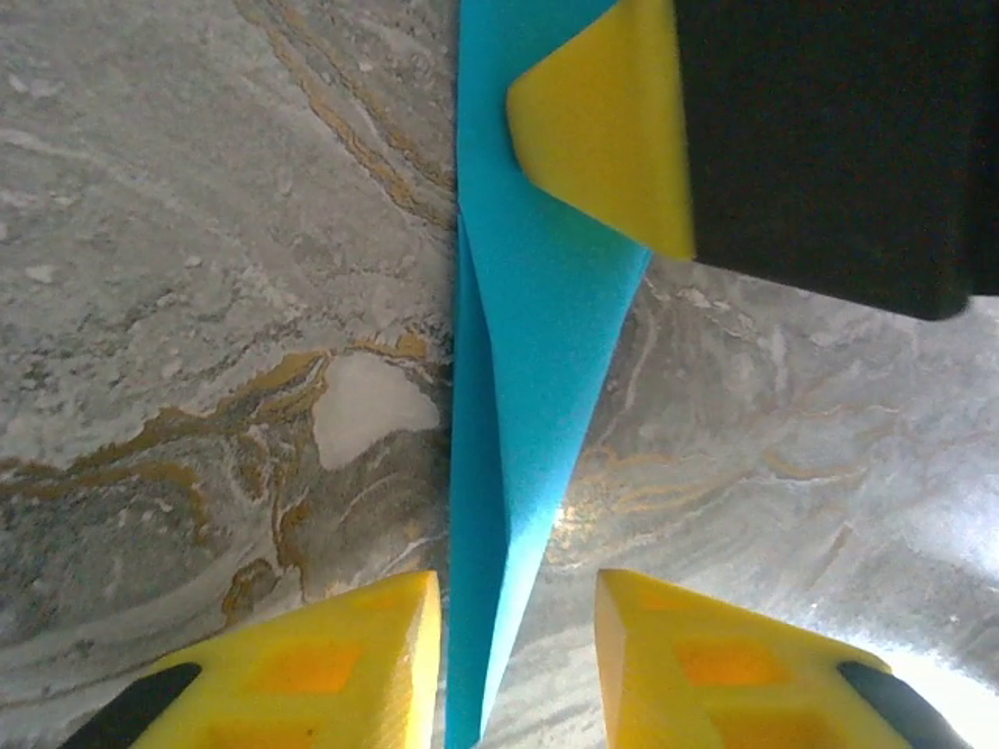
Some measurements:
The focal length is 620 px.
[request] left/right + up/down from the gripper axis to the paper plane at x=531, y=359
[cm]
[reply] Right 0.3 centimetres, then up 2.5 centimetres
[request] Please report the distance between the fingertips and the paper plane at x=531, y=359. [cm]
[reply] About 4.4 centimetres
